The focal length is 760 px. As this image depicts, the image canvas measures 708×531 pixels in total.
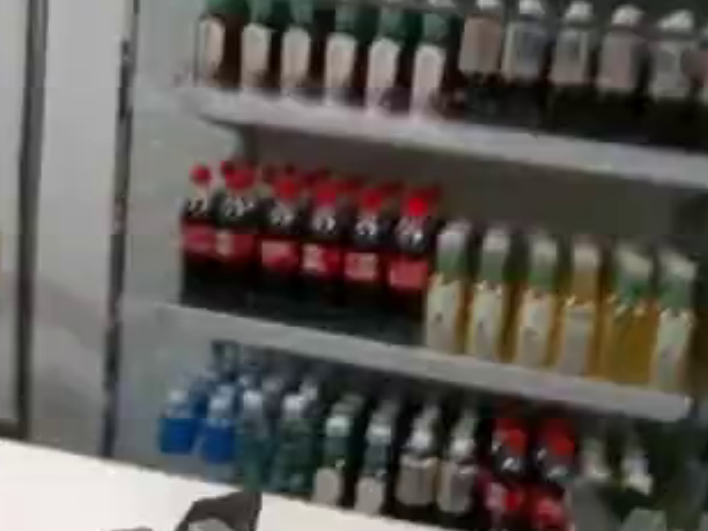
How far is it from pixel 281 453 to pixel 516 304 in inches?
18.61

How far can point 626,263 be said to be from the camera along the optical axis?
3.829ft

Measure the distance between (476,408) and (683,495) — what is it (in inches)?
16.46

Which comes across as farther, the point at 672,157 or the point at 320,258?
the point at 320,258

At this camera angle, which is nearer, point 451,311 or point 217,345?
point 451,311

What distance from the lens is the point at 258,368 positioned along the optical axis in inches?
59.07

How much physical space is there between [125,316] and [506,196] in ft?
2.474

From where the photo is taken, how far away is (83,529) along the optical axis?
0.456 m

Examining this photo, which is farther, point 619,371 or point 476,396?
point 476,396

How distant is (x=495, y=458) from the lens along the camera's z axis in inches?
48.40

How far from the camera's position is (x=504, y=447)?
1.215 meters

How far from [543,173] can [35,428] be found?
1.521 meters

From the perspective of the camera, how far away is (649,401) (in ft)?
3.724

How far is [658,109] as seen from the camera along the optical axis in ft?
3.780

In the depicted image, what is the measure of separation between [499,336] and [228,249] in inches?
18.54

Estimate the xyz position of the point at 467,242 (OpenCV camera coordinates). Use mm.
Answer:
(186, -36, 1236)

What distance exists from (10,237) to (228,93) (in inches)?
41.55

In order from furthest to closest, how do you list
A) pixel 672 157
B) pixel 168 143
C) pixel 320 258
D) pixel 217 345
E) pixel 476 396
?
pixel 168 143
pixel 217 345
pixel 476 396
pixel 320 258
pixel 672 157

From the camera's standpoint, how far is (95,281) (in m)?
2.000

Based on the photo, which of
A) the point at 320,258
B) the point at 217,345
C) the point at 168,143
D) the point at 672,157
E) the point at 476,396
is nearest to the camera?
the point at 672,157

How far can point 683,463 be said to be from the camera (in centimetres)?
112.7

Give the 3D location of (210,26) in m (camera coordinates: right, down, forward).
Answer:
(-0.229, -0.381, 1.282)

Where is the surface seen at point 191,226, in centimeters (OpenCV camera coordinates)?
(-27.3, -6.3, 132.6)
